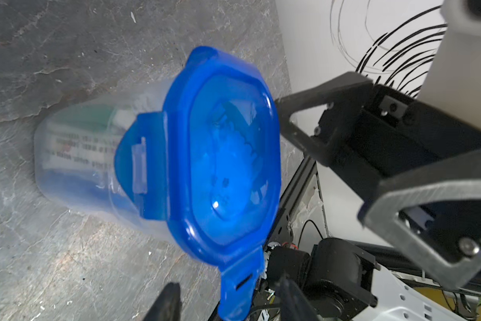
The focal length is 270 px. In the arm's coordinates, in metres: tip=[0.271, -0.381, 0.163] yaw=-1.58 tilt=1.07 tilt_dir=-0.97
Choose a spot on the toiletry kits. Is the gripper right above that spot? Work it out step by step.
Toiletry kits: at (82, 145)
Going straight down, the gripper lands at: (42, 226)
Gap right in the picture ≈ -0.007 m (measured in the arm's xy plane; from this camera angle, the point appears right of the landing spot)
Gap up in the picture ≈ 0.050 m
Picture right, in the arm's axes = (cos(yaw), sin(yaw)) = (cos(-1.58), sin(-1.58)) = (-0.009, -1.000)
Picture up, in the arm's axes = (-sin(yaw), cos(yaw)) = (1.000, -0.009)
Move = gap right × picture right + gap up × picture up = -0.007 × (-0.009, -1.000) + 0.050 × (1.000, -0.009) = (0.050, 0.007) m
New position = tip + move = (0.271, -0.381) + (0.050, 0.007) = (0.321, -0.374) m
Distance to move = √(0.050² + 0.007²) = 0.050 m
Lined up (within 0.02 m)? 0.050 ≥ 0.02, so no
